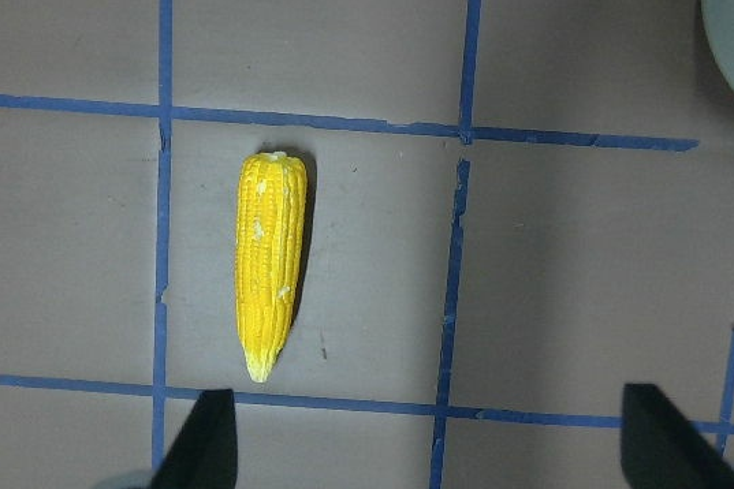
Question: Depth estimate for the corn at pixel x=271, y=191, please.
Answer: 45.1 cm

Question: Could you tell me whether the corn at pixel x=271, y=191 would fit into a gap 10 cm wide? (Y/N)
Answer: Y

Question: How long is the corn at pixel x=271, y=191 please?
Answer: 17.7 cm

